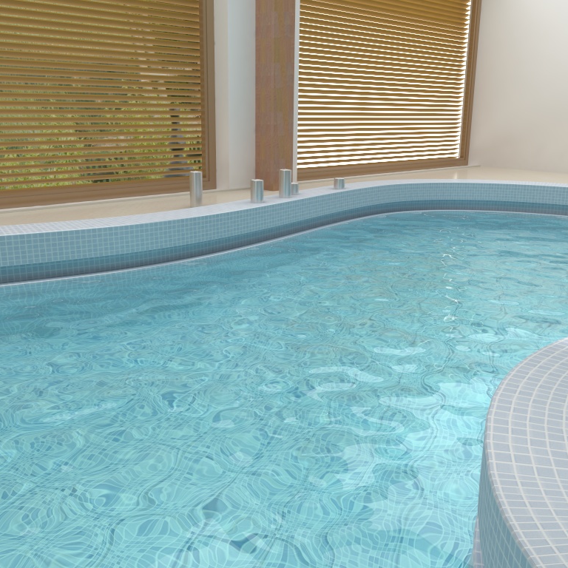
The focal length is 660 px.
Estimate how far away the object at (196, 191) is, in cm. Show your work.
Edge pixels: (195, 170), (196, 206)
Actual span ~ 32.8 cm
Span in the image = sqrt((196 - 195)**2 + (206 - 170)**2) = 36 px
Distance = focal length * actual span / span in the image = 660 * 32.8 / 36 = 601.3 cm
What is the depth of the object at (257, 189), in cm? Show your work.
Edge pixels: (257, 179), (257, 203)
Actual span ~ 21.0 cm
Span in the image = 203 - 179 = 24 px
Distance = focal length * actual span / span in the image = 660 * 21.0 / 24 = 577.5 cm
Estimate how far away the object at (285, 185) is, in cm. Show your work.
Edge pixels: (285, 168), (285, 197)
Actual span ~ 26.8 cm
Span in the image = 197 - 168 = 29 px
Distance = focal length * actual span / span in the image = 660 * 26.8 / 29 = 609.9 cm
